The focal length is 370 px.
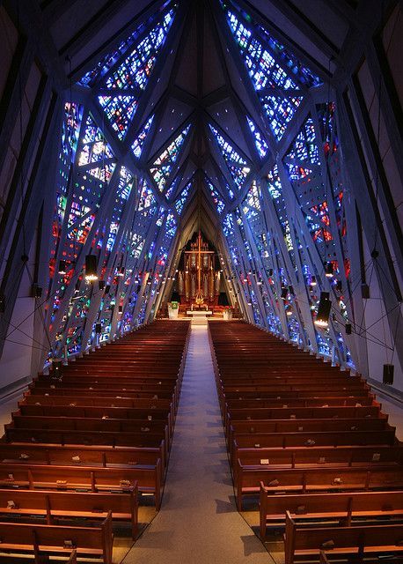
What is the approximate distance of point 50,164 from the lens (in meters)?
9.55

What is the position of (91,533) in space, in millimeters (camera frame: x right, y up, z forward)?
(-1048, -2403, 3500)

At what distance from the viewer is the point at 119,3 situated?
27.6ft

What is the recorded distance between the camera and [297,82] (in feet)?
36.2

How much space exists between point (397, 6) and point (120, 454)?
798 centimetres

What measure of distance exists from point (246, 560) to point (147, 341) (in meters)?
14.2

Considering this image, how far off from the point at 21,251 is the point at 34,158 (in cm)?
219

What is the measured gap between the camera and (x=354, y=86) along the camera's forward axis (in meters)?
7.70

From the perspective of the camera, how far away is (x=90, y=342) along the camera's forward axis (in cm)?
1755

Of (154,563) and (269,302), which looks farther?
(269,302)

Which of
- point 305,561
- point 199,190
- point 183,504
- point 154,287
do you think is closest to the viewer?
point 305,561

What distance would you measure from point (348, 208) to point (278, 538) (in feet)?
26.8

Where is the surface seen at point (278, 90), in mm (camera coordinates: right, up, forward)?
(2617, 6504, 12438)

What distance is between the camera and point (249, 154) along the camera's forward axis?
18.6 metres

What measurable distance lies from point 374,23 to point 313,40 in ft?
7.68

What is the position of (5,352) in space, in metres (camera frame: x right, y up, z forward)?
(-5.37, -1.94, 10.04)

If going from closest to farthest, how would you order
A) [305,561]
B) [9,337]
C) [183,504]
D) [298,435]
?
[305,561]
[183,504]
[298,435]
[9,337]

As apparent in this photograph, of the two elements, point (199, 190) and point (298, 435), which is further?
point (199, 190)

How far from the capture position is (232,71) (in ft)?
51.4

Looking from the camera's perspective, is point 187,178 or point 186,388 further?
point 187,178

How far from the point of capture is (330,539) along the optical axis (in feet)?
11.4

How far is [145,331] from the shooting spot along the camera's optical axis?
23.0 meters

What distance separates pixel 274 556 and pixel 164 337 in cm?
1572
